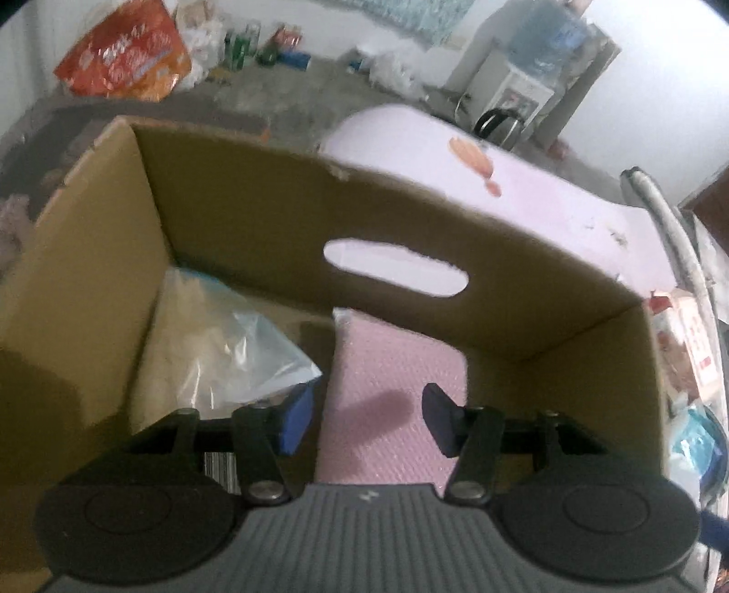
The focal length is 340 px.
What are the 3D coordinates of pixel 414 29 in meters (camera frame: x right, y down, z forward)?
(0.199, -1.259, 1.118)

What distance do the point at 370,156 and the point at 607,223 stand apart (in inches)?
15.59

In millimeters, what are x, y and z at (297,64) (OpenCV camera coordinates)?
(-311, -1071, 1160)

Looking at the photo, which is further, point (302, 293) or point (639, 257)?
point (639, 257)

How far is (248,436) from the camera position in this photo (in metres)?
0.081

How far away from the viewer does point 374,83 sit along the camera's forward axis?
4.088 feet

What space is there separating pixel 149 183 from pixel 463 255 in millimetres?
156

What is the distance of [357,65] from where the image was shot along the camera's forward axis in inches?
49.26

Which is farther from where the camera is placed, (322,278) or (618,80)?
(618,80)

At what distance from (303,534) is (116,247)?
0.461 feet

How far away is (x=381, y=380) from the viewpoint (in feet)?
0.549

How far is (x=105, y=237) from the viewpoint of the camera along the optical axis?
10.9cm

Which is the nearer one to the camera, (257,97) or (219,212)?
(219,212)

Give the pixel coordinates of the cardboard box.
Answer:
[255, 227]

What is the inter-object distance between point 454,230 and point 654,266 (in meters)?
0.530

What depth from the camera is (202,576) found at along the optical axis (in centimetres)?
3.6

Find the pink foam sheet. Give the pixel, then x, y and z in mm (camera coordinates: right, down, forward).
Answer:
(392, 402), at (11, 43, 164)

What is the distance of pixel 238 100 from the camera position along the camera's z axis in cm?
97.2

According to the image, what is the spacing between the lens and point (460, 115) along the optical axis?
1.354 metres
